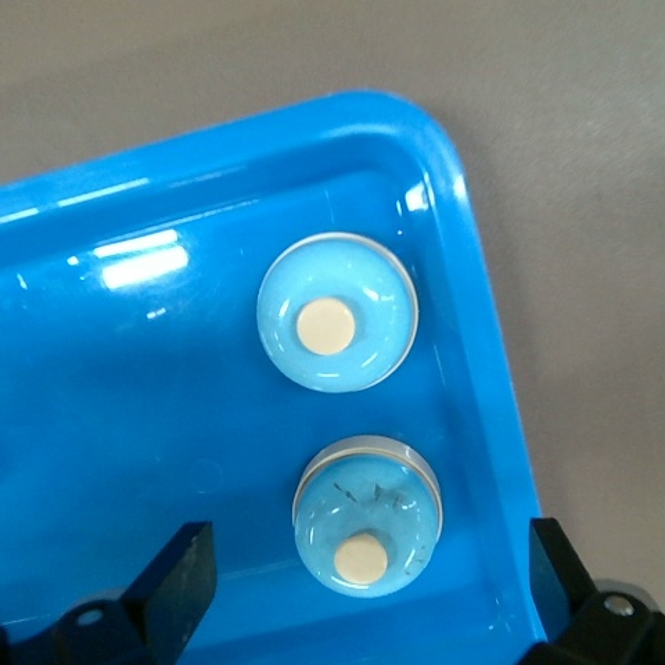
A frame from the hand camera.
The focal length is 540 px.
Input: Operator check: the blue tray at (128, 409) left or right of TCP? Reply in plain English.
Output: In this image, the blue tray at (128, 409) sits on the gripper's left.
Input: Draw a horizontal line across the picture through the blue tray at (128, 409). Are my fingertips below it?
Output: Yes.
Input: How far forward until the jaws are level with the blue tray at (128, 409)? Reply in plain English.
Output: In the pointing direction, the distance still to close between the jaws and the blue tray at (128, 409) is 72 mm.
